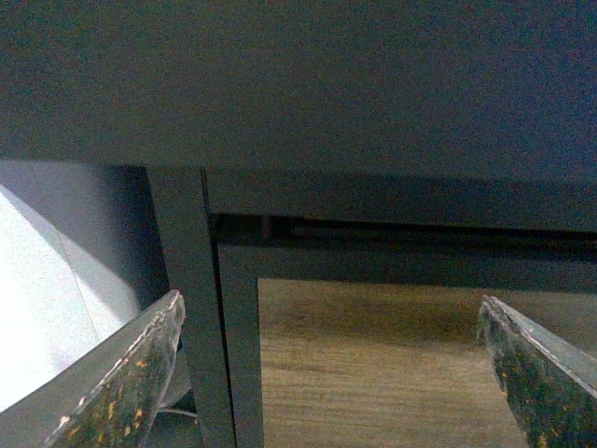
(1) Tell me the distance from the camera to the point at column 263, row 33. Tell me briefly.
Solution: Its depth is about 13.7 cm.
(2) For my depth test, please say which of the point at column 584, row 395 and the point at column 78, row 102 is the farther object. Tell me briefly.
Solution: The point at column 78, row 102 is further.
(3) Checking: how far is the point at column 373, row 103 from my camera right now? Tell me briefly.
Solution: It's roughly 14.7 cm from the lens.
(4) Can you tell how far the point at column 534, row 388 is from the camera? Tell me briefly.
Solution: Depth: 8.0 cm.
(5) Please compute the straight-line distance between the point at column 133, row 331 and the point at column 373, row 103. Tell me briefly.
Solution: Roughly 11.8 cm.
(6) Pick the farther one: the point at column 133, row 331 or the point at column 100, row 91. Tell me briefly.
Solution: Farther: the point at column 100, row 91
